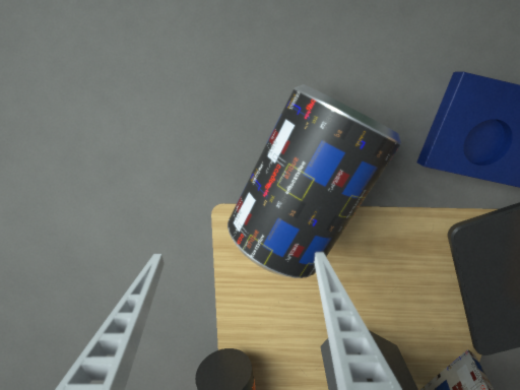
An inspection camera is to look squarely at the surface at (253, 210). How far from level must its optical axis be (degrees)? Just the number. 41
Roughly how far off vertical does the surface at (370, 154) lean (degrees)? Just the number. 69
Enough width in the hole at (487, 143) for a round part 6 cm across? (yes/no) No.
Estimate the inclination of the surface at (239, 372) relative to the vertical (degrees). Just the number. 0
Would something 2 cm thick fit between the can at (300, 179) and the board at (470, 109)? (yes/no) Yes.
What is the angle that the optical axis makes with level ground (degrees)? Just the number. 69
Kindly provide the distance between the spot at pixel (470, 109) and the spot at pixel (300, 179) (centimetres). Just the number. 14
